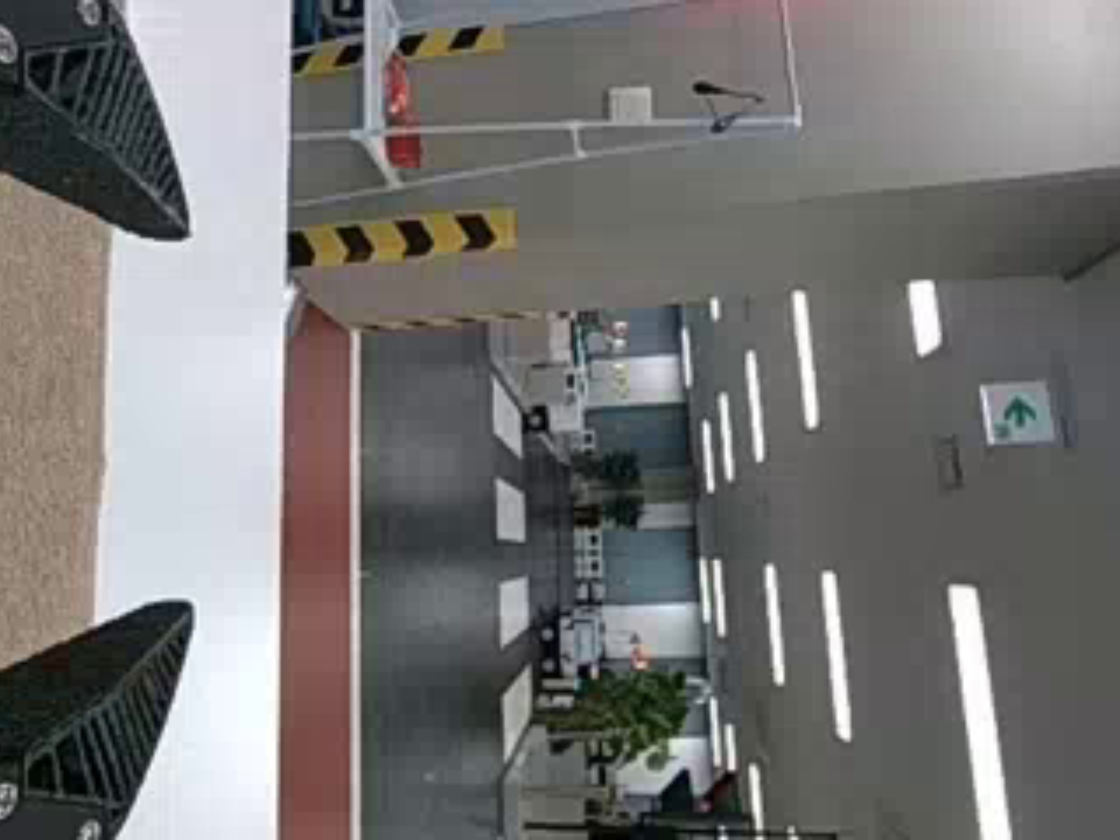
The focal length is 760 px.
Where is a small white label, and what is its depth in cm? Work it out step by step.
Position in the image: (1020, 418)
Endpoints: (986, 415), (1052, 411)
Size in the image = √((1052 - 986)² + (415 - 411)²) = 66 px
Real size ≈ 22.7 cm
Distance = focal length × real size / size in the image = 760 × 22.7 / 66 = 261.4 cm
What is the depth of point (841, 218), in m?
2.226
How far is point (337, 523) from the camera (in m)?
3.018
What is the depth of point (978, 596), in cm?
357.5
